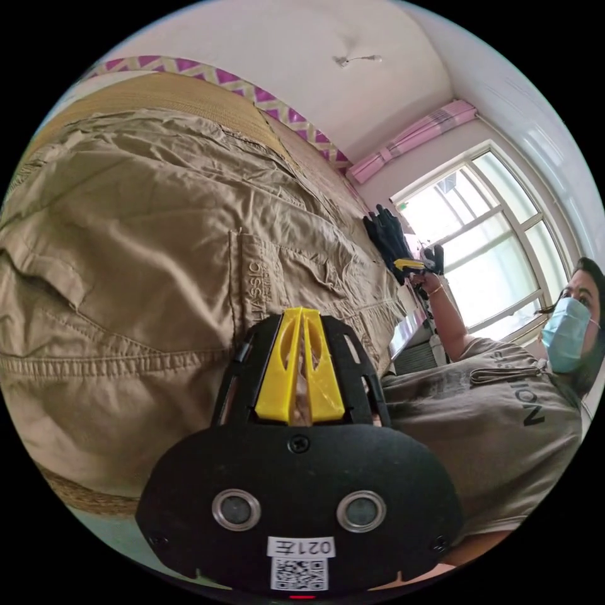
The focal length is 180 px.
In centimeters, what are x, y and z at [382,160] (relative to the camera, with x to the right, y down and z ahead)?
(125.9, -241.7, 213.7)

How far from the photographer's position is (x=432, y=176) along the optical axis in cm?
189.8

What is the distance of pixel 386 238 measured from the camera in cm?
118.3

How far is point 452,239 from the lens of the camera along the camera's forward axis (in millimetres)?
1969

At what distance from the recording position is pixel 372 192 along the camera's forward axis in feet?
8.203

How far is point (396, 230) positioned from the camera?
1157 mm

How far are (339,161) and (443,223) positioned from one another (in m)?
2.002

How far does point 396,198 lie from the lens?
234.3 centimetres

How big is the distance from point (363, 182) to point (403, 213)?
0.877 m

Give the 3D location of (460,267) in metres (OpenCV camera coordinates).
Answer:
(2.277, -0.601, 1.971)

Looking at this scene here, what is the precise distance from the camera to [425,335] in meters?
2.122

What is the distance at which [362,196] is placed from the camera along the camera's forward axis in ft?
8.590

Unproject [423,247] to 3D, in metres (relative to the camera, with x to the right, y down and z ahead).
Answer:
(1.830, -0.948, 2.308)

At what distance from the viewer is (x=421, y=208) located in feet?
7.294
